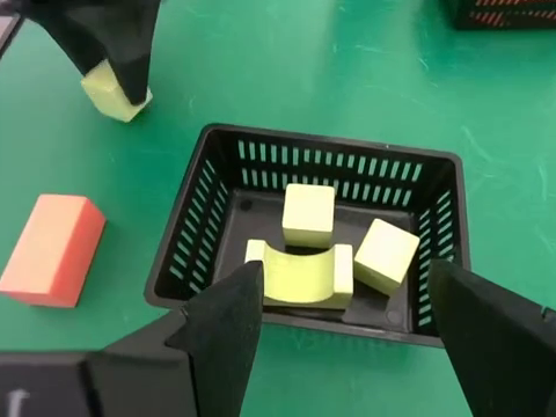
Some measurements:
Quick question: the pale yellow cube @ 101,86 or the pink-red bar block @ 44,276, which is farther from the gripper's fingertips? the pale yellow cube
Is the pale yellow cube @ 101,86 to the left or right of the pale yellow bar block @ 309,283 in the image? left
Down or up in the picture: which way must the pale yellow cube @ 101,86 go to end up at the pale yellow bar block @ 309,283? down
